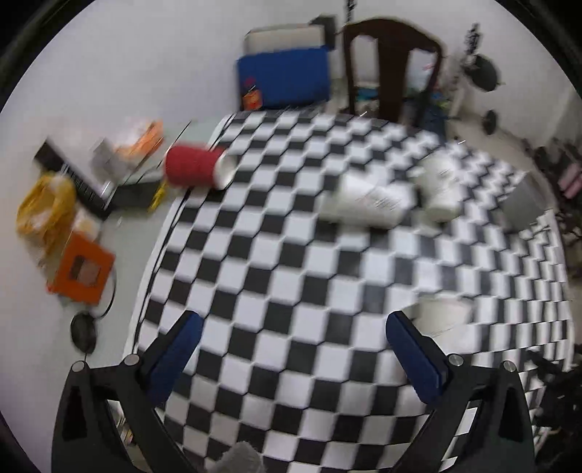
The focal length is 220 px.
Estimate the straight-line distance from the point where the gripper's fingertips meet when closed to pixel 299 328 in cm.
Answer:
15.1

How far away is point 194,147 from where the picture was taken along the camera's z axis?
33.1cm

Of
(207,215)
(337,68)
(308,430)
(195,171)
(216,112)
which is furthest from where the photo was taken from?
(337,68)

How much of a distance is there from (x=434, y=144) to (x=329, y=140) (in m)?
0.236

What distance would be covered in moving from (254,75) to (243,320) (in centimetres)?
106.9

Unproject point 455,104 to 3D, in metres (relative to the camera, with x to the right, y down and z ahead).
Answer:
(1.401, -1.217, 1.241)

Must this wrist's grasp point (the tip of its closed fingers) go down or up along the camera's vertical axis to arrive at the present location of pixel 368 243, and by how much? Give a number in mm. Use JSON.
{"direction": "up", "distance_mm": 39}

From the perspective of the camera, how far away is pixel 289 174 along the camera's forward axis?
1.203 ft

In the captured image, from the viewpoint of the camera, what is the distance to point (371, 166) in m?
0.358

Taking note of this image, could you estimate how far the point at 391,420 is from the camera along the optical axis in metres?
0.198

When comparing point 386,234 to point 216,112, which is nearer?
point 386,234

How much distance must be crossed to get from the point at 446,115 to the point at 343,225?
5.974 feet

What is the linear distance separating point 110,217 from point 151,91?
39.1cm

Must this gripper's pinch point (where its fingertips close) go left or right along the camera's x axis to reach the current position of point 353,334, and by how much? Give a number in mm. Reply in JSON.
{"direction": "right", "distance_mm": 75}

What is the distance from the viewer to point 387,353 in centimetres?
23.9

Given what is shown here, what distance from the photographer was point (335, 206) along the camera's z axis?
27.3 cm

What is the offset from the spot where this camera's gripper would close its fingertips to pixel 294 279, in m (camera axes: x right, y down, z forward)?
(0.003, 0.009, 0.162)

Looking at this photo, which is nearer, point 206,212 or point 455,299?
point 455,299

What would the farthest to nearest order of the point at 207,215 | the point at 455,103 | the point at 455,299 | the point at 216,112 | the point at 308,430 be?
the point at 455,103 → the point at 216,112 → the point at 207,215 → the point at 455,299 → the point at 308,430

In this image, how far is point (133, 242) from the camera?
0.353 meters

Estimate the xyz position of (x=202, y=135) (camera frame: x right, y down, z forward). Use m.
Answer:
(-0.214, -0.263, 0.456)

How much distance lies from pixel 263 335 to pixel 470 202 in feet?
1.364

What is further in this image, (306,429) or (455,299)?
(455,299)

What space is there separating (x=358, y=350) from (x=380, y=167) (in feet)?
0.974

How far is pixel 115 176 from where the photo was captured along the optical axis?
1.343ft

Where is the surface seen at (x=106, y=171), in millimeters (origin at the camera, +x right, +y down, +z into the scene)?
(-464, -186, 390)

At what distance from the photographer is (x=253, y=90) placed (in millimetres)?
871
